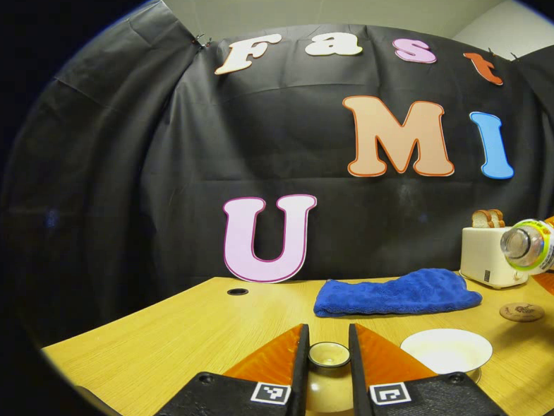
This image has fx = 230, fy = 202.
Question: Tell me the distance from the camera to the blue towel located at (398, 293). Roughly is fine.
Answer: 413 mm

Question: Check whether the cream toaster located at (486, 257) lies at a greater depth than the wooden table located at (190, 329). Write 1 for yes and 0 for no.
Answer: 1

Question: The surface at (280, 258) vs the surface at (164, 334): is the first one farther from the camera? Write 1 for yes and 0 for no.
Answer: 1

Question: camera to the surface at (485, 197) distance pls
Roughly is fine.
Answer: 617 mm

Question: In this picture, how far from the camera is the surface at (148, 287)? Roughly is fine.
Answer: 915 mm

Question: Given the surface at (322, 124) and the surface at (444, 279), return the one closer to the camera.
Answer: the surface at (444, 279)

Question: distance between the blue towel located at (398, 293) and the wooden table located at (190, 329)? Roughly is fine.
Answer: 444 mm

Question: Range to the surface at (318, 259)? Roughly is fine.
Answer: 788 mm

